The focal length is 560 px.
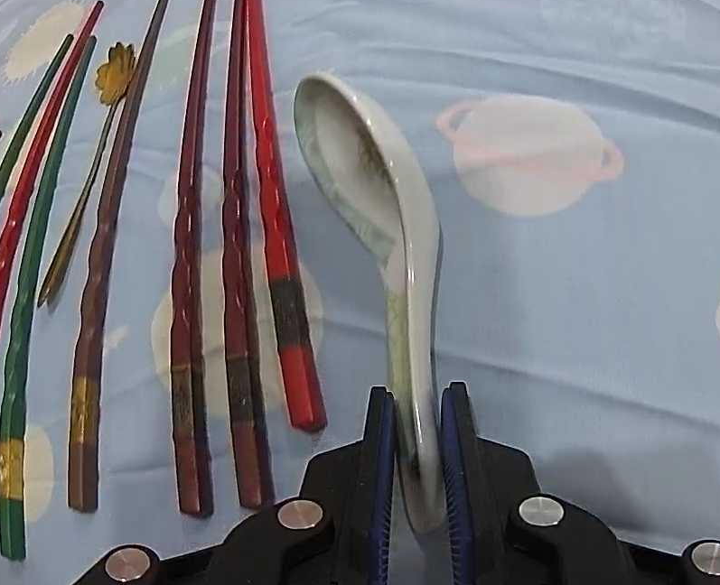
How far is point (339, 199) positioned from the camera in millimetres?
152

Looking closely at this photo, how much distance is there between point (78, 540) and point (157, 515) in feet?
0.11

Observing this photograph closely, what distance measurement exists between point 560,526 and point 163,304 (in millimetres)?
131

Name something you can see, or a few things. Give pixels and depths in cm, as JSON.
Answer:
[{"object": "chopsticks", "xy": [269, 195], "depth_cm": 16.3}, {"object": "tablecloth", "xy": [685, 23], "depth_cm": 15.0}, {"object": "white ceramic spoon", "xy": [364, 168], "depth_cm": 14.7}]

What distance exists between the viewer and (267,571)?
0.06 meters

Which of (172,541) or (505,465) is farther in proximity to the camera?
(172,541)

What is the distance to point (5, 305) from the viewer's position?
0.19 m

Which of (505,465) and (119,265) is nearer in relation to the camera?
(505,465)

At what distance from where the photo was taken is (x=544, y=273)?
0.436ft

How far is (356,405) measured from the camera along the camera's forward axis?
5.24 inches

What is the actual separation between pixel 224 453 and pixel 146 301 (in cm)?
5.6

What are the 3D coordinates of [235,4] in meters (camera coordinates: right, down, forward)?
(-0.057, -0.123, 0.216)

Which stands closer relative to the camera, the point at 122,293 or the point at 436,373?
the point at 436,373

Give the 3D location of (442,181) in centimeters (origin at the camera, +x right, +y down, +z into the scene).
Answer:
(2.2, -3.0, 15.1)

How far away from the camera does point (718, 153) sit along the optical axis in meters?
0.13

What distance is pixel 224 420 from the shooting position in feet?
0.47

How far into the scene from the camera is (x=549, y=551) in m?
0.07
